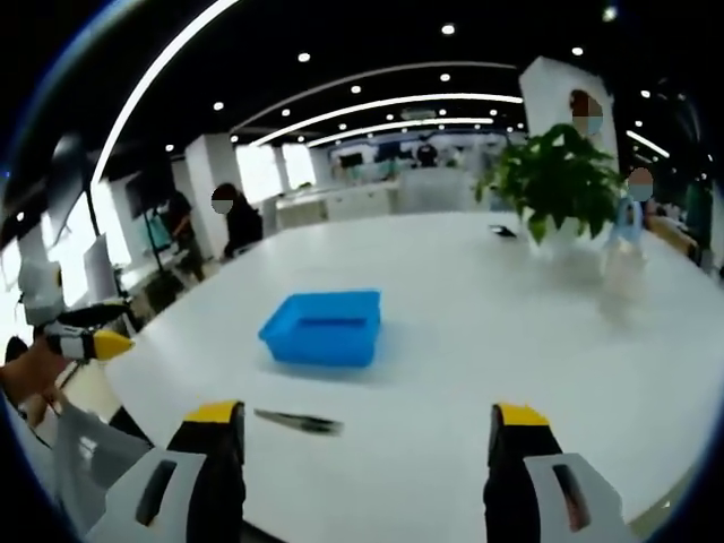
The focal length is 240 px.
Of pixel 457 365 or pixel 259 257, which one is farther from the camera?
pixel 259 257

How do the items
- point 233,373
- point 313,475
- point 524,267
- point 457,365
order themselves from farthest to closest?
1. point 524,267
2. point 233,373
3. point 457,365
4. point 313,475

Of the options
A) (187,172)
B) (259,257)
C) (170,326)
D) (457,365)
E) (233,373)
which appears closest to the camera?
(457,365)

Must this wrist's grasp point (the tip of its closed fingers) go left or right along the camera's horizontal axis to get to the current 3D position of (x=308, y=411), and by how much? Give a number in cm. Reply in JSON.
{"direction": "left", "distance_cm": 7.5}

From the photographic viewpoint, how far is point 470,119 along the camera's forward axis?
3.765m

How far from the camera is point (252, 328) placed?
44.9 cm

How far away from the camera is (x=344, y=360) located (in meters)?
0.319

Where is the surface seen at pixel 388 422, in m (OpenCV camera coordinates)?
(0.026, 0.149, 0.236)

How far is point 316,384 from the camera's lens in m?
0.302

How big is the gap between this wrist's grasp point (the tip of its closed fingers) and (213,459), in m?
0.091

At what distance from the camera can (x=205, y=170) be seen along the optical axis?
9.541 feet

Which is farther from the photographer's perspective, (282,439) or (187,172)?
(187,172)

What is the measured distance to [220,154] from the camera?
298.6 cm

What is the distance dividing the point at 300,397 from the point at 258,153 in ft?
18.338

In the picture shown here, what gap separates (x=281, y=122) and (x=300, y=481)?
17.933ft

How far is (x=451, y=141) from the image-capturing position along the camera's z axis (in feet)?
13.512

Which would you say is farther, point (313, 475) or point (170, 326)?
point (170, 326)

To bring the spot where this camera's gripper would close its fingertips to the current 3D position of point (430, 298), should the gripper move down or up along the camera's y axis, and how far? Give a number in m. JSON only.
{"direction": "up", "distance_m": 0.042}

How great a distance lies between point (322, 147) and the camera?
4.674m

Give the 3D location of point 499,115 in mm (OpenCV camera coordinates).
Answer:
(2820, -3621, 3492)

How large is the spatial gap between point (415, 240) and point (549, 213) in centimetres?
42.8

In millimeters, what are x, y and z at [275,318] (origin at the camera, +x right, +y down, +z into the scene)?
(-149, 51, 377)

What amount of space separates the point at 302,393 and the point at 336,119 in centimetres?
552.4

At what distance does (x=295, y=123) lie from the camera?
400.4 centimetres

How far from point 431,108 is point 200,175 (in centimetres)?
460.7

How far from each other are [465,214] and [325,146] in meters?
4.847

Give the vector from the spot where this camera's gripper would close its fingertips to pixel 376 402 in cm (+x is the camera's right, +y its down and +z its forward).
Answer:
(0.9, 7.5, 13.8)
